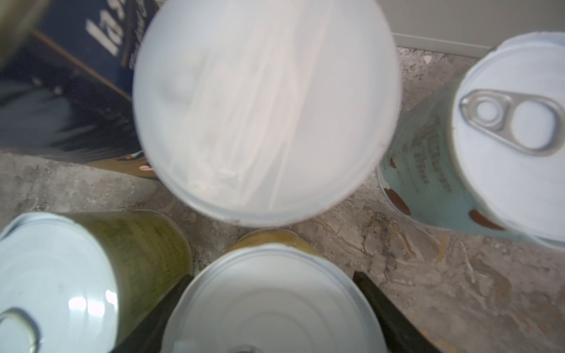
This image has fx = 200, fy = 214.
Point (131,279) lies at roughly 8.0 cm from the camera.
The camera sees point (325,238) at a depth of 12.7 cm.
The range from the camera to point (164,229) is 12.0 cm.
The depth of point (431,257) is 12.1 cm.
In the real scene, point (131,279) and point (441,154) are separated by 13.1 cm, point to point.
Measured from the camera, point (441,154) is 7.6 cm away.
The vector from point (164,229) to point (497,199) has a length of 15.3 cm.
The distance from the camera to point (497,199) is 6.9 cm.
